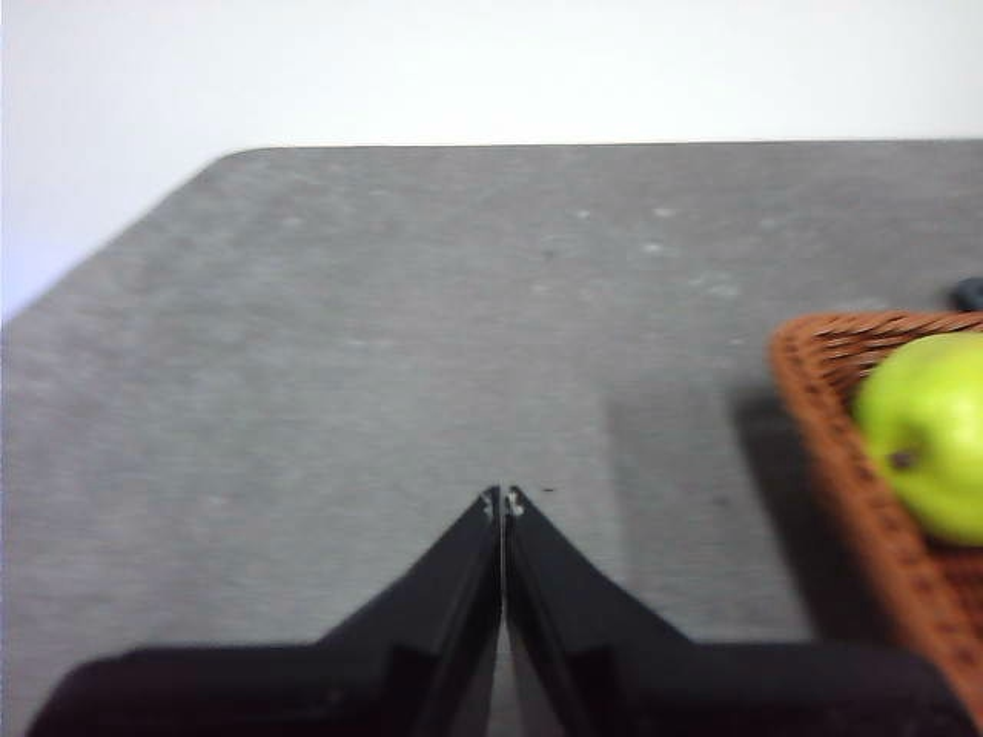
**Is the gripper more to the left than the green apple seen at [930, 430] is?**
Yep.

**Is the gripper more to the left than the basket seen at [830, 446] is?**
Yep.

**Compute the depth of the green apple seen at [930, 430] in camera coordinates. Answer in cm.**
22.5 cm.

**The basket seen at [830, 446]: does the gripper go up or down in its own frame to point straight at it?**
Down.

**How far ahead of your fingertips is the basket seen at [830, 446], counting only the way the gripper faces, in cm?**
8.8 cm.

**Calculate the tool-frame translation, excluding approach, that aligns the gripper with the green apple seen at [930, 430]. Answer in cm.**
13.7 cm to the right and 2.6 cm down.

